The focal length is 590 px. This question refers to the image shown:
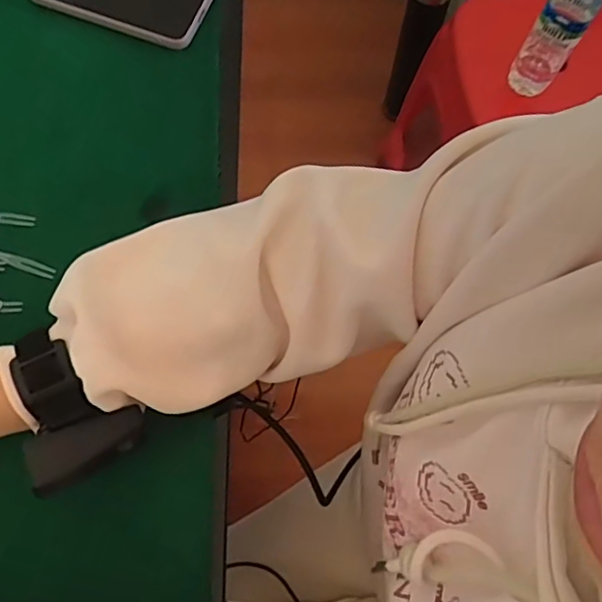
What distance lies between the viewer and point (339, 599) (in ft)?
1.903

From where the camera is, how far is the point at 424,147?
3.701 feet

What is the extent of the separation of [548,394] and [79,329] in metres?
0.262

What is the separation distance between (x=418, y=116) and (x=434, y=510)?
35.49 inches

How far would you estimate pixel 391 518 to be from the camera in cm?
34.4

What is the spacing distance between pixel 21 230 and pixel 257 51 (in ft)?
4.248

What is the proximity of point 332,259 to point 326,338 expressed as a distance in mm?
63

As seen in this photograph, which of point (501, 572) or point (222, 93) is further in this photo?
point (222, 93)

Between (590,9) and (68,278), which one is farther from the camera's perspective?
(590,9)

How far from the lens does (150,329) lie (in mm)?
362

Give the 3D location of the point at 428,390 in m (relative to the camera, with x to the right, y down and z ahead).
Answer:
(0.072, 0.050, 0.335)

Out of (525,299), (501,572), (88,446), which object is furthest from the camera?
(88,446)

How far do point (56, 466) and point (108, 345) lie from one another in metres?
0.076

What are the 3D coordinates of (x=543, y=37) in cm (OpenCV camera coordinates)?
(30.1, -32.8, 72.3)

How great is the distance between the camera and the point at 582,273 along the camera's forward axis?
0.830ft

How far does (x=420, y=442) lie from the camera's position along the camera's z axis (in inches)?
12.50

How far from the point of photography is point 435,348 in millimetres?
336

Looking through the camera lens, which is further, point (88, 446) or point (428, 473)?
point (88, 446)

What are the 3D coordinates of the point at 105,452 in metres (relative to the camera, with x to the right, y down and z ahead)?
(-0.119, 0.092, 0.358)

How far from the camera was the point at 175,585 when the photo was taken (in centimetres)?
47.5

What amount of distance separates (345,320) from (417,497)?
4.21 inches

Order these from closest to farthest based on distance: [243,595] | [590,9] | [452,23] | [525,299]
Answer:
[525,299] < [243,595] < [590,9] < [452,23]

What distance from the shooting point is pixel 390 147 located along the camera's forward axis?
1.217 m
